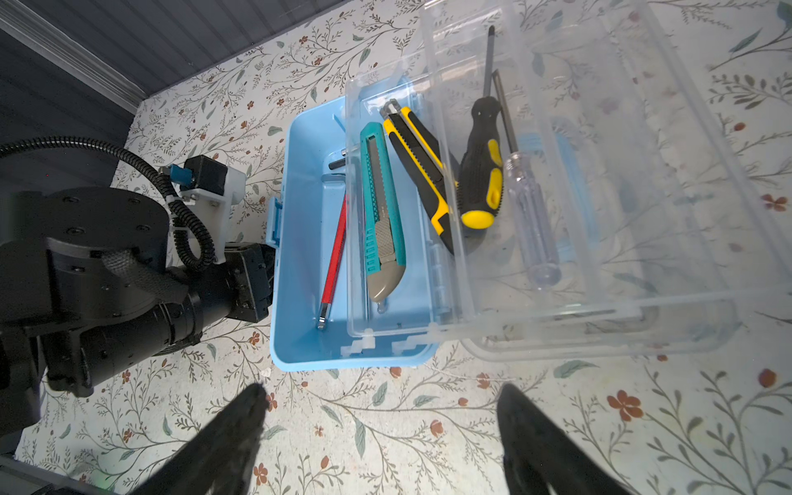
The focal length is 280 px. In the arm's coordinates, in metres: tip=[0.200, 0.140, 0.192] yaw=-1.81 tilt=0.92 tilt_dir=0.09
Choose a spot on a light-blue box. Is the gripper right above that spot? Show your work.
Light-blue box: at (300, 342)
Going straight down, the gripper lands at: (458, 375)
Offset right in the picture ≈ -0.146 m
Offset up in the picture ≈ 0.027 m
Picture right, in the arm's axes = (cos(yaw), sin(yaw)) = (cos(-1.81), sin(-1.81)) = (-0.237, -0.972)
Picture up, in the arm's axes = (-sin(yaw), cos(yaw)) = (0.972, -0.237)
Move = offset right × picture right + offset up × picture up = -0.146 × (-0.237, -0.972) + 0.027 × (0.972, -0.237) = (0.061, 0.136) m
Goal = tip + move = (0.200, 0.140) + (0.061, 0.136) = (0.261, 0.276) m
Distance to move = √(0.061² + 0.136²) = 0.149 m
Lined up (within 0.02 m)? 0.149 ≥ 0.02, so no
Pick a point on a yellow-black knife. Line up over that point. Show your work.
Yellow-black knife: at (422, 159)
Going straight down, the gripper lands at: (458, 375)
Offset right in the picture ≈ 0.000 m
Offset up in the picture ≈ 0.156 m
Picture right, in the arm's axes = (cos(yaw), sin(yaw)) = (cos(-1.81), sin(-1.81)) = (-0.237, -0.972)
Picture up, in the arm's axes = (-sin(yaw), cos(yaw)) = (0.972, -0.237)
Move = offset right × picture right + offset up × picture up = 0.000 × (-0.237, -0.972) + 0.156 × (0.972, -0.237) = (0.152, -0.037) m
Goal = tip + move = (0.200, 0.140) + (0.152, -0.037) = (0.352, 0.103) m
Distance to move = √(0.152² + (-0.037)²) = 0.156 m
Already lined up (within 0.02 m)? 0.156 ≥ 0.02, so no
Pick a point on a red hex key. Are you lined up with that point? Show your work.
Red hex key: at (336, 249)
Going straight down, the gripper lands at: (458, 375)
Offset right in the picture ≈ -0.128 m
Offset up in the picture ≈ 0.127 m
Picture right, in the arm's axes = (cos(yaw), sin(yaw)) = (cos(-1.81), sin(-1.81)) = (-0.237, -0.972)
Picture up, in the arm's axes = (-sin(yaw), cos(yaw)) = (0.972, -0.237)
Move = offset right × picture right + offset up × picture up = -0.128 × (-0.237, -0.972) + 0.127 × (0.972, -0.237) = (0.154, 0.094) m
Goal = tip + move = (0.200, 0.140) + (0.154, 0.094) = (0.354, 0.234) m
Distance to move = √(0.154² + 0.094²) = 0.180 m
Lined up (within 0.02 m)? 0.180 ≥ 0.02, so no
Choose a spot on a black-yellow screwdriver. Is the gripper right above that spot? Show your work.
Black-yellow screwdriver: at (479, 171)
Going straight down, the gripper lands at: (458, 375)
Offset right in the picture ≈ 0.042 m
Offset up in the picture ≈ 0.106 m
Picture right, in the arm's axes = (cos(yaw), sin(yaw)) = (cos(-1.81), sin(-1.81)) = (-0.237, -0.972)
Picture up, in the arm's axes = (-sin(yaw), cos(yaw)) = (0.972, -0.237)
Move = offset right × picture right + offset up × picture up = 0.042 × (-0.237, -0.972) + 0.106 × (0.972, -0.237) = (0.093, -0.066) m
Goal = tip + move = (0.200, 0.140) + (0.093, -0.066) = (0.293, 0.074) m
Distance to move = √(0.093² + (-0.066)²) = 0.114 m
Lined up (within 0.02 m)? 0.114 ≥ 0.02, so no
